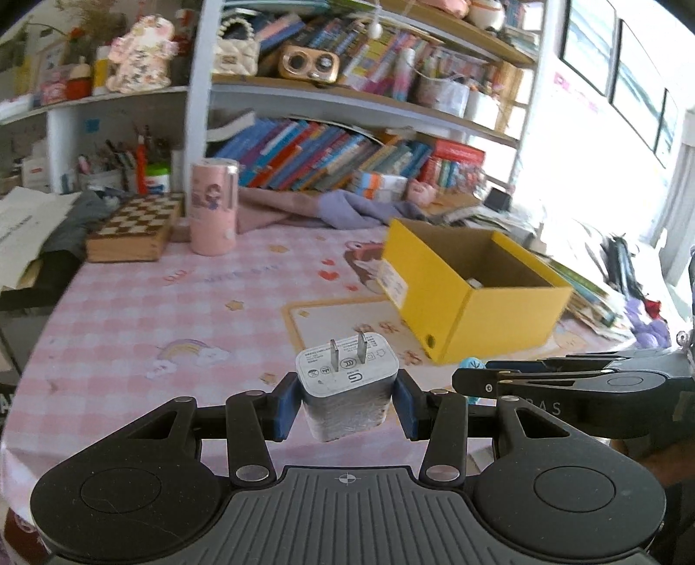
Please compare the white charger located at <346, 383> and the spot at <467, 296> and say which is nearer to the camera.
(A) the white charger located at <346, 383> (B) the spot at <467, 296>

A

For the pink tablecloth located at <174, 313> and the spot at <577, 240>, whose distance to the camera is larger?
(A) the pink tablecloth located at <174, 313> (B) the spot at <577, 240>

B

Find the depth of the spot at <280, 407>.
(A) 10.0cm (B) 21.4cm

A

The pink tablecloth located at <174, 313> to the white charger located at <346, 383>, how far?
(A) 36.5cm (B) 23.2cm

A

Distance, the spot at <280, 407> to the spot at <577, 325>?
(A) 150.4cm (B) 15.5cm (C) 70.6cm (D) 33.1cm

C

